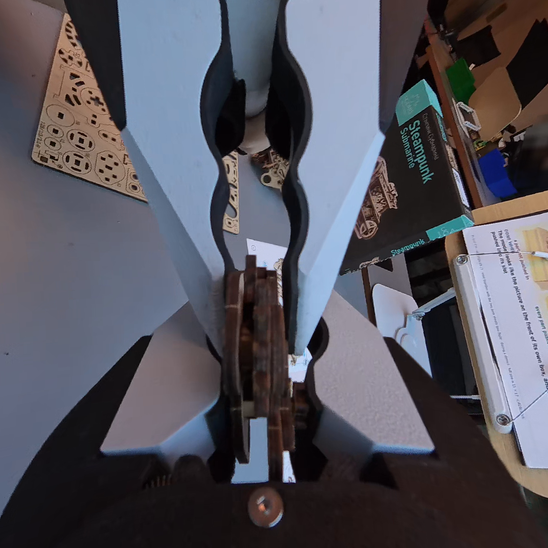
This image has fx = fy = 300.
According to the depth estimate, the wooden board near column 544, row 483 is 11.4 inches from the camera.
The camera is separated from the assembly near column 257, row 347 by 2.5 inches.
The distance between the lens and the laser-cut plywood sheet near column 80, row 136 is 9.8 inches.
